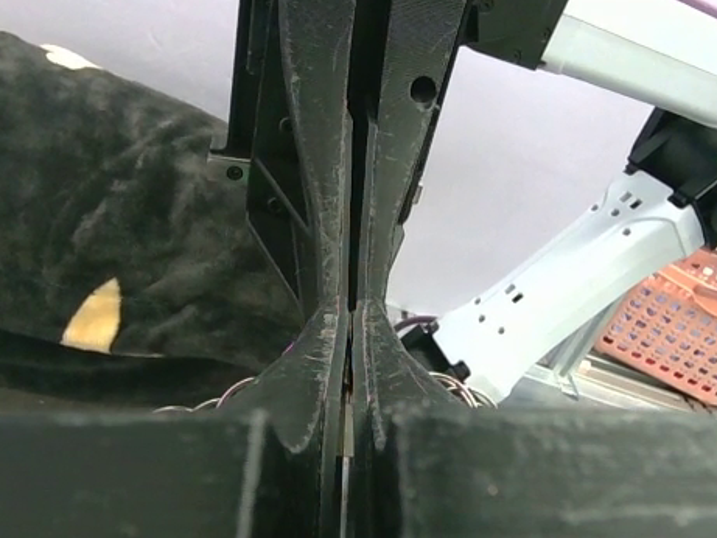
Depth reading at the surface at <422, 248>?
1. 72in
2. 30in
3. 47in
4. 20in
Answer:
2
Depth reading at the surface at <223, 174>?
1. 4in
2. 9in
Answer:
2
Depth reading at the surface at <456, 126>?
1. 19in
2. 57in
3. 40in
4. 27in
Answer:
4
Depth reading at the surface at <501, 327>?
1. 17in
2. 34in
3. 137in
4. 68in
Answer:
1
